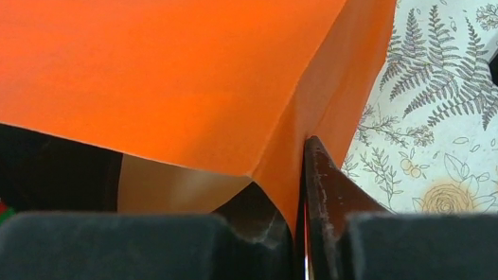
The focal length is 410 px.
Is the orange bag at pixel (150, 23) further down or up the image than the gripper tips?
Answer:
Up.
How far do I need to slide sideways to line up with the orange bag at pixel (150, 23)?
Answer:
Left 1.8 inches.
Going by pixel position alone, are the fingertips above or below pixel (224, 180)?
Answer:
Above.
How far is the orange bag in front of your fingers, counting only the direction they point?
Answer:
0.5 inches.
